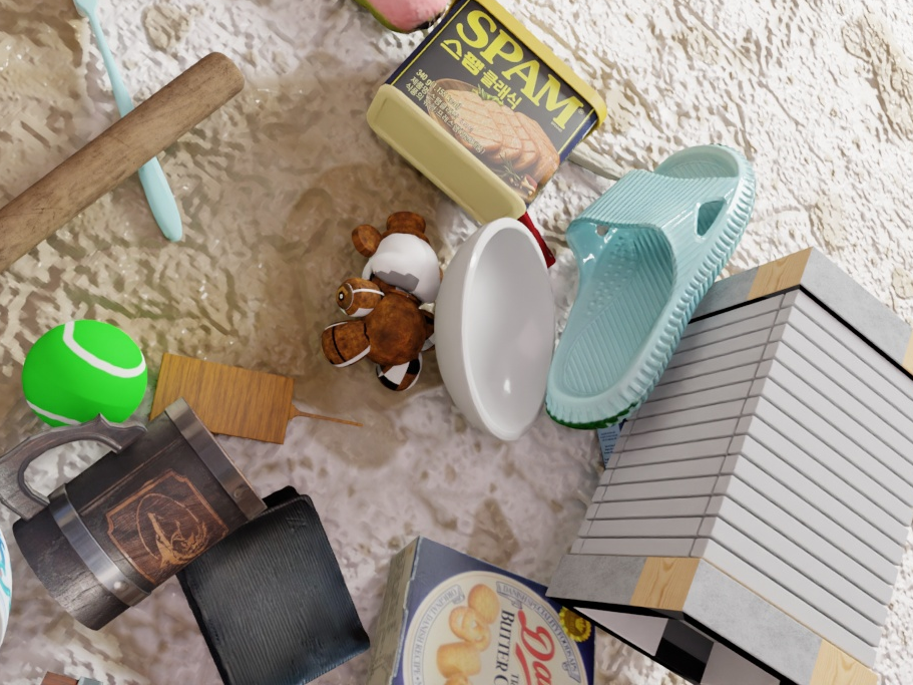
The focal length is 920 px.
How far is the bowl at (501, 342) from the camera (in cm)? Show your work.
Edges: (504, 217), (488, 434)
Physical size across the view ≈ 14.8 cm
Apparent size = sqrt((504 - 488)^2 + (434 - 217)^2) = 218 px
Distance = focal length * physical size / apparent size = 920 * 14.8 / 218 = 62.5 cm
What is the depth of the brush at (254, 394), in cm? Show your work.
Edges: (156, 384), (361, 426)
Physical size across the view ≈ 13.2 cm
Apparent size = sqrt((361 - 156)^2 + (426 - 384)^2) = 209 px
Distance = focal length * physical size / apparent size = 920 * 13.2 / 209 = 58.1 cm
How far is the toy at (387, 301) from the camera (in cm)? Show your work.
Edges: (422, 218), (377, 375)
Physical size across the view ≈ 11.0 cm
Apparent size = sqrt((422 - 377)^2 + (375 - 218)^2) = 163 px
Distance = focal length * physical size / apparent size = 920 * 11.0 / 163 = 62.1 cm
